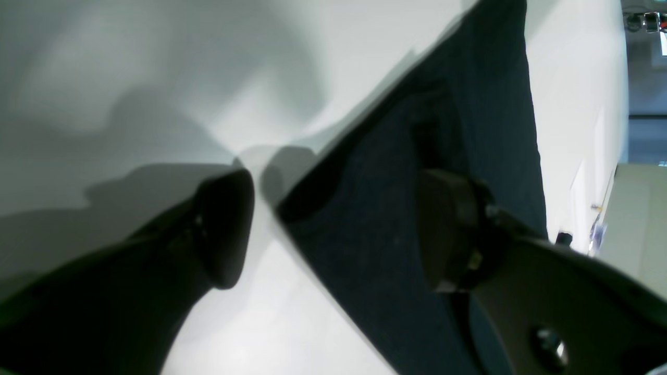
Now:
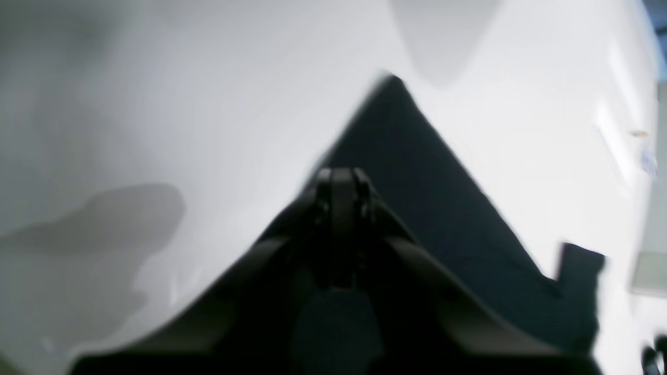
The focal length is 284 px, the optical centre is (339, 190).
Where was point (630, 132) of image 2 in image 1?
[592, 205]
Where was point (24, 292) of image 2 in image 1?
out of view
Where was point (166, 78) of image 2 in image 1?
out of view
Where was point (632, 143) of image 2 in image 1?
[590, 215]
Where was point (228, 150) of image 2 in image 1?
[94, 22]
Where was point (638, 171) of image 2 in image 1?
[588, 242]
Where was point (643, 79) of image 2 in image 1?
[607, 157]
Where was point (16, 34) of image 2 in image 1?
out of view
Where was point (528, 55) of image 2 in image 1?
[552, 91]
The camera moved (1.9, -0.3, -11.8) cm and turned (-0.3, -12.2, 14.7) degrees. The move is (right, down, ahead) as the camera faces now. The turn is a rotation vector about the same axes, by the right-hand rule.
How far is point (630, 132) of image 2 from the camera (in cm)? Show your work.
Match in image 1: (592, 205)
Lens distortion: too large to triangulate
Depth by eye ≈ 57.5 cm
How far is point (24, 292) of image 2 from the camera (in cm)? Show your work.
Match in image 1: out of view, so can't triangulate
Depth by eye ≈ 16.0 cm
